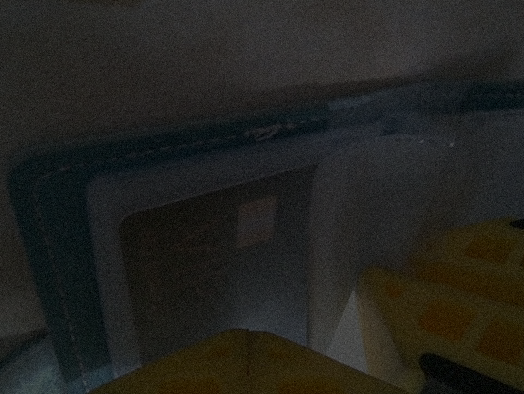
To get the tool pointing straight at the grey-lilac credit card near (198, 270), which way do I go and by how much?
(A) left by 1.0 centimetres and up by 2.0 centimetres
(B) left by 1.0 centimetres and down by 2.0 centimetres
A

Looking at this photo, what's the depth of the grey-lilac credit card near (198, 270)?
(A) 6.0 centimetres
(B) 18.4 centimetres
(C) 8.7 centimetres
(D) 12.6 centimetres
C

